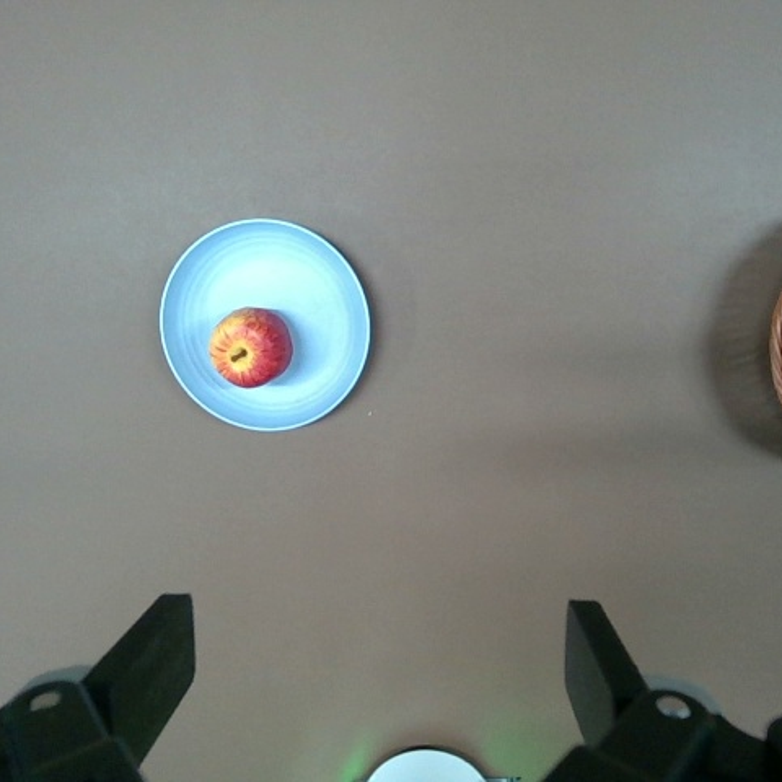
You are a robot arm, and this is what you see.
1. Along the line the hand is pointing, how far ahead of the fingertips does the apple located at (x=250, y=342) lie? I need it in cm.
Approx. 39.8 centimeters.
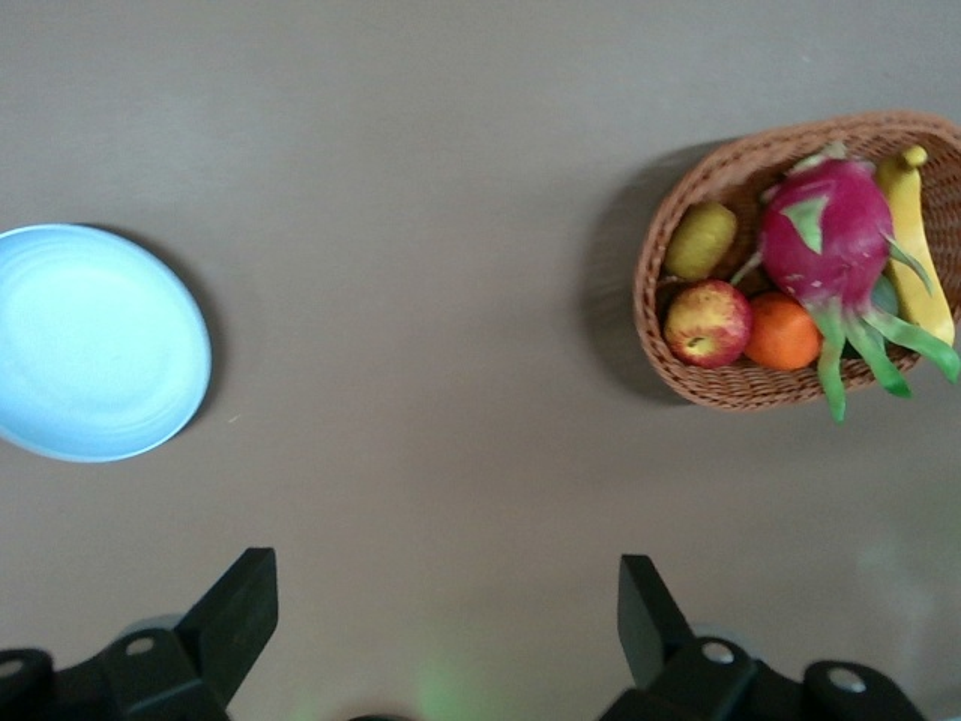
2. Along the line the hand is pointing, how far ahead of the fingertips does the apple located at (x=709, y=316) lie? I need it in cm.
Approx. 32.8 centimeters.
